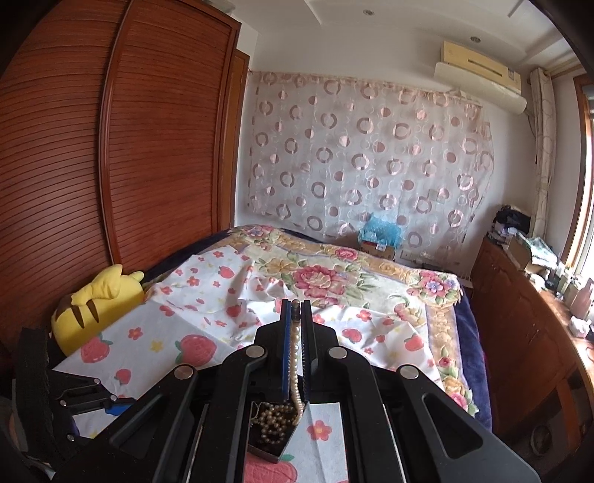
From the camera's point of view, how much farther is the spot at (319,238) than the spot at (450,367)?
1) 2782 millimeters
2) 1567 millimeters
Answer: 2) 1567 millimeters
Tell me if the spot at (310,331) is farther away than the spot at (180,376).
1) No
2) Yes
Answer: 2) Yes
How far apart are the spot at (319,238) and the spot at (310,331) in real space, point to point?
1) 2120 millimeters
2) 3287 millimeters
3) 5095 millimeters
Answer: 1) 2120 millimeters
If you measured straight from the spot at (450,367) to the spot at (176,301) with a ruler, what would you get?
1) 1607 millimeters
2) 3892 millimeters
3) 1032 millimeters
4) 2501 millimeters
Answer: 3) 1032 millimeters
